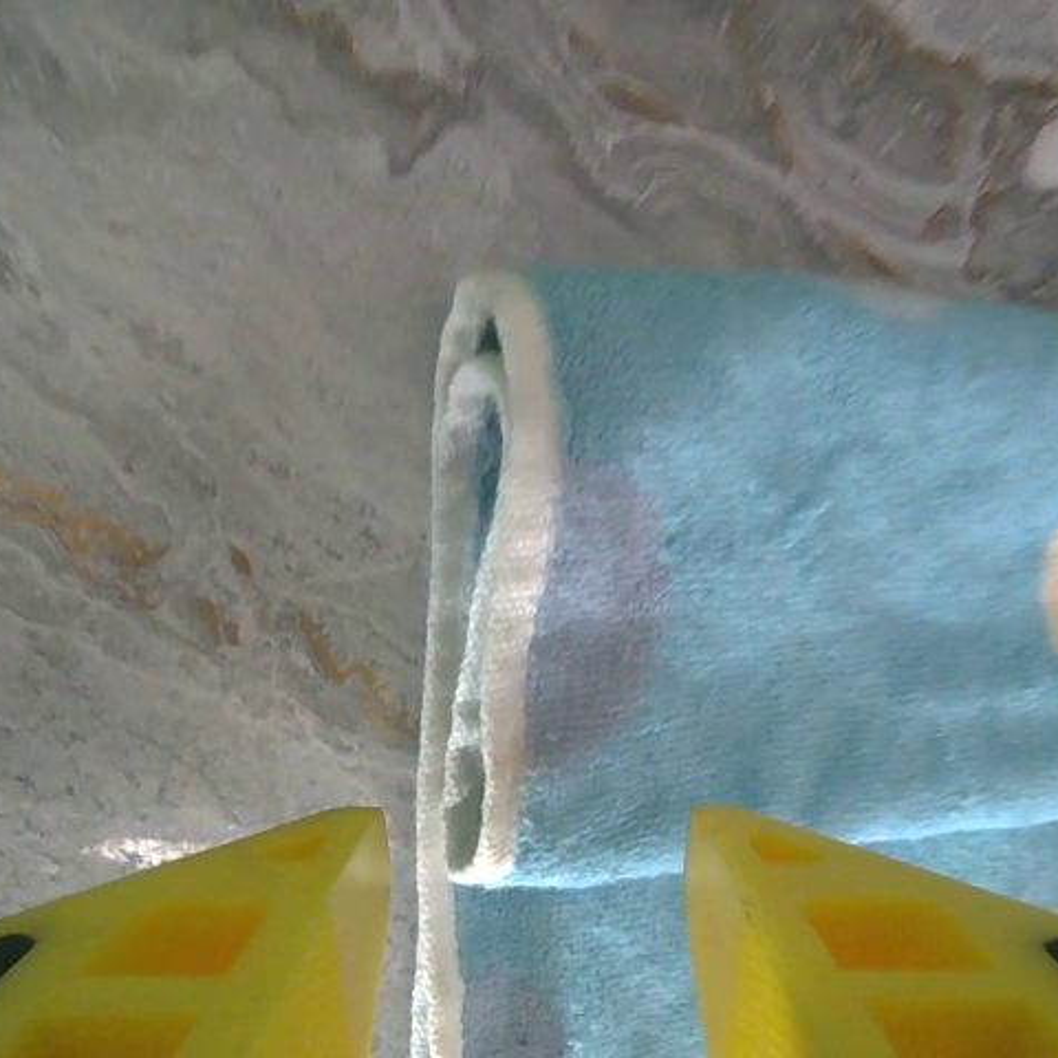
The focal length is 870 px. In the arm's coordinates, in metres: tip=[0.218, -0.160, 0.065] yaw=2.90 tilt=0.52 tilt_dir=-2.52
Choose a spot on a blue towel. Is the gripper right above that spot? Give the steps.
Blue towel: at (845, 560)
Spot straight below the gripper: (453, 760)
Error right in the image ≈ 0.065 m
Error up in the image ≈ 0.027 m
Image right, in the arm's axes = (cos(yaw), sin(yaw)) = (cos(2.90), sin(2.90)) = (-0.971, 0.239)
Image up, in the arm's axes = (-sin(yaw), cos(yaw)) = (-0.239, -0.971)
Move = error right × image right + error up × image up = 0.065 × (-0.971, 0.239) + 0.027 × (-0.239, -0.971) = (-0.070, -0.011) m
New position = tip + move = (0.218, -0.160) + (-0.070, -0.011) = (0.148, -0.171) m
Distance to move = √((-0.070)² + (-0.011)²) = 0.071 m
Lined up (within 0.02 m)? 0.071 ≥ 0.02, so no
